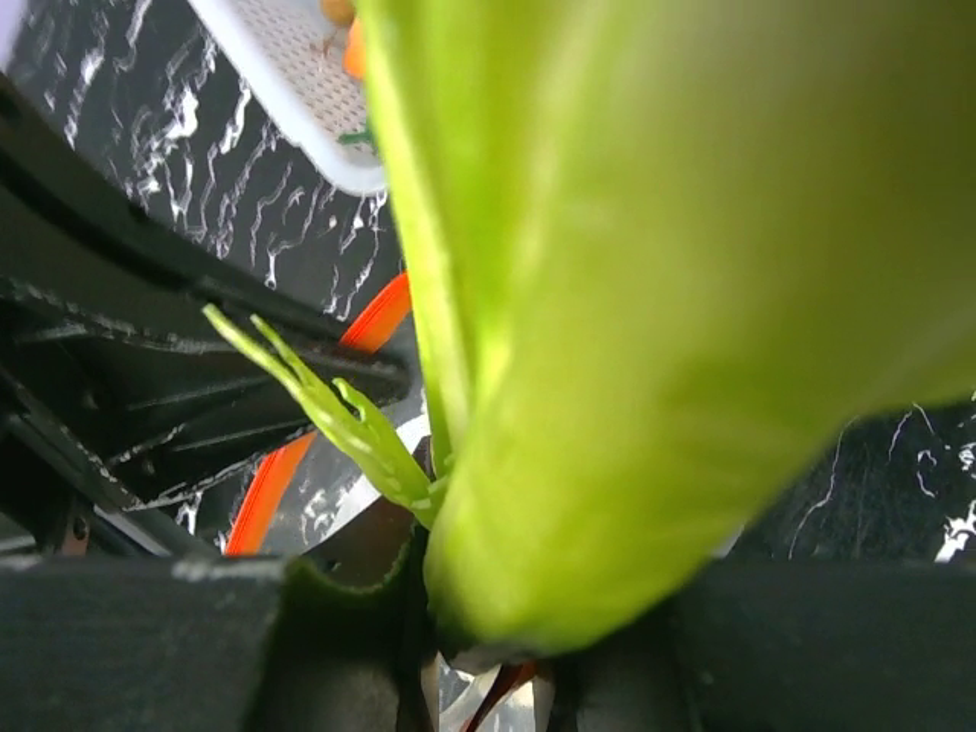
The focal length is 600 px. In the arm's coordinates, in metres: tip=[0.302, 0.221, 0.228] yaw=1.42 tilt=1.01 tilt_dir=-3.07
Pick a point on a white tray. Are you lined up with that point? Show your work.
White tray: pixel (272, 38)
Where the gripper would land if it went straight down: (613, 439)
Offset right in the picture ~ -0.185 m
Offset up in the picture ~ 0.242 m
Picture right, in the arm's axes = (cos(yaw), sin(yaw)) = (cos(1.42), sin(1.42)) = (0.150, 0.989)
Picture up, in the arm's axes = (-sin(yaw), cos(yaw)) = (-0.989, 0.150)
Move = offset right * picture right + offset up * picture up = -0.185 * (0.150, 0.989) + 0.242 * (-0.989, 0.150) = (-0.267, -0.147) m
New position = tip + move = (0.302, 0.221) + (-0.267, -0.147) = (0.035, 0.074) m
Distance to move = sqrt((-0.267)**2 + (-0.147)**2) = 0.305 m
Lined up (within 0.02 m)? 0.305 >= 0.02, so no
